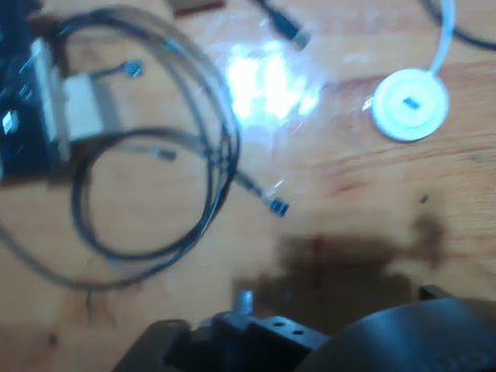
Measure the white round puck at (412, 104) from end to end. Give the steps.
Actual size ≈ 6.2 cm
Edges: (372, 104), (448, 104)
Apparent size = 448 - 372 = 76 px
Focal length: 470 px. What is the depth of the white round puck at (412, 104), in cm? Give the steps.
Depth = focal length * actual size / apparent size = 470 * 6.2 / 76 = 38.3 cm
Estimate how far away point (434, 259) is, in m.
0.42
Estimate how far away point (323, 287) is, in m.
0.43
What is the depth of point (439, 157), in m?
0.41
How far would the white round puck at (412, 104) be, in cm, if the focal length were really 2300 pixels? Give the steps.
Depth = focal length * actual size / apparent size = 2300 * 6.2 / 76 = 187.6 cm
